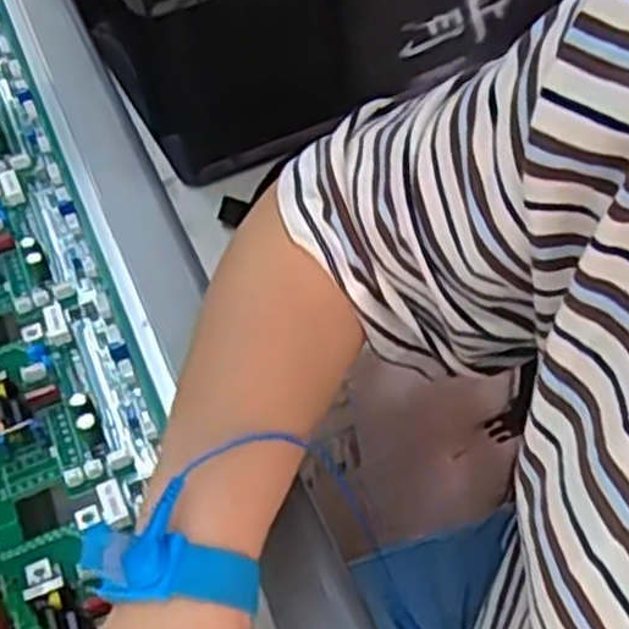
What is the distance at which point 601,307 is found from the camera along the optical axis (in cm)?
27.8

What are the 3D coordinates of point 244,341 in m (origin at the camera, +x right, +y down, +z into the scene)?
(-0.028, 0.011, 0.389)

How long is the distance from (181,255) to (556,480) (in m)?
0.310

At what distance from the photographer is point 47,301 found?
521mm

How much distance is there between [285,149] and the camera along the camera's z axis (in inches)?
35.84

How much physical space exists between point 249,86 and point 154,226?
1.089ft

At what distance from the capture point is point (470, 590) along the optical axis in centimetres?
52.9

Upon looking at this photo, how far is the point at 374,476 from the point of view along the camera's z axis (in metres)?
0.892

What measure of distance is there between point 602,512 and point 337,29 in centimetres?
66.7

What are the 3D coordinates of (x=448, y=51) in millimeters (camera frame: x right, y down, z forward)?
(143, -275, 931)

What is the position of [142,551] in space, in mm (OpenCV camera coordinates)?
(-59, 82, 321)

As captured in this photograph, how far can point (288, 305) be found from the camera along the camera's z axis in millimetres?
392

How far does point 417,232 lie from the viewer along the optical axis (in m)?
0.359

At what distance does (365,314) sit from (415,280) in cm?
3.1

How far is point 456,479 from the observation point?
991 mm

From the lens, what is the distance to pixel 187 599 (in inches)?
12.50
